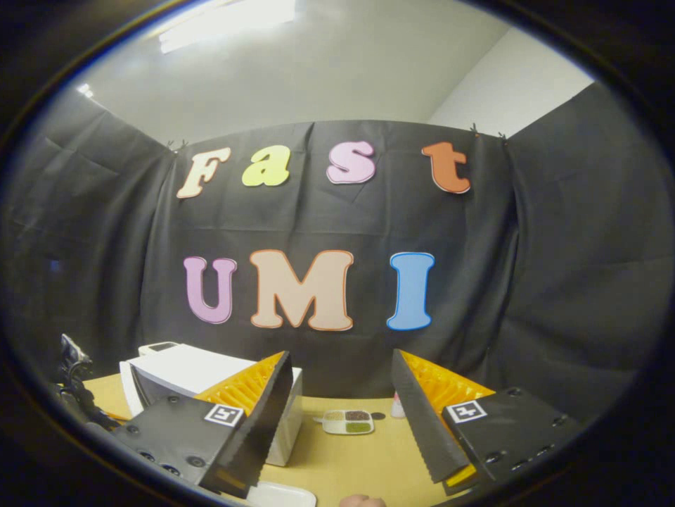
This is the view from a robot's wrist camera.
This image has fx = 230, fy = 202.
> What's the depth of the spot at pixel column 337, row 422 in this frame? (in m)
Roughly 0.516 m from the viewpoint.
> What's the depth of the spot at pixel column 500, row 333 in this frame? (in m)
Roughly 0.675 m from the viewpoint.
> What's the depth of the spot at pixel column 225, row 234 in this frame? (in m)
Roughly 0.840 m from the viewpoint.
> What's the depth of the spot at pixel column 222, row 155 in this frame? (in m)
Roughly 0.913 m from the viewpoint.
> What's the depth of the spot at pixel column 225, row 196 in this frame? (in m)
Roughly 0.872 m from the viewpoint.
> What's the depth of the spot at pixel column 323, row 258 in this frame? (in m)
Roughly 0.796 m from the viewpoint.
